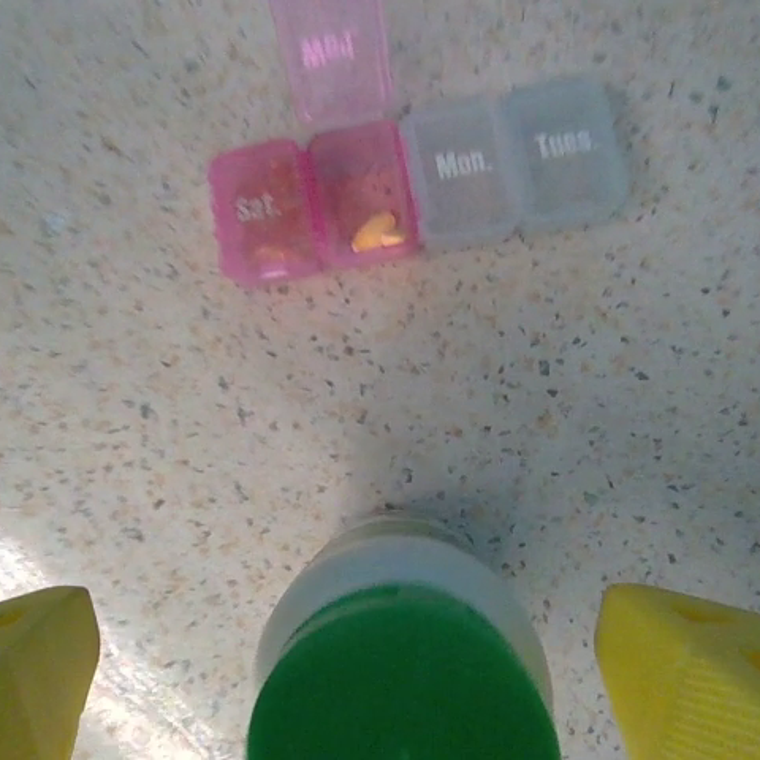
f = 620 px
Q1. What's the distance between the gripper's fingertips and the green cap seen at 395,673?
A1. 1.7 cm.

